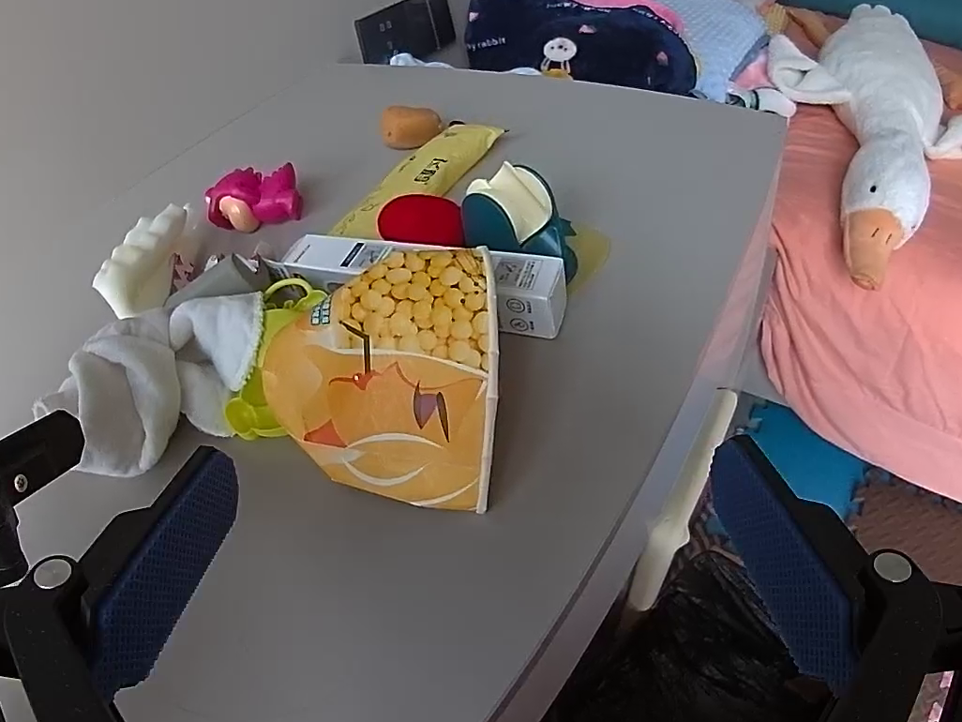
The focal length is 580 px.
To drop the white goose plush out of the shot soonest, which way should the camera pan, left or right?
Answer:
left
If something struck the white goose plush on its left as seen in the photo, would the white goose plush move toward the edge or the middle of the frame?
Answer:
the edge
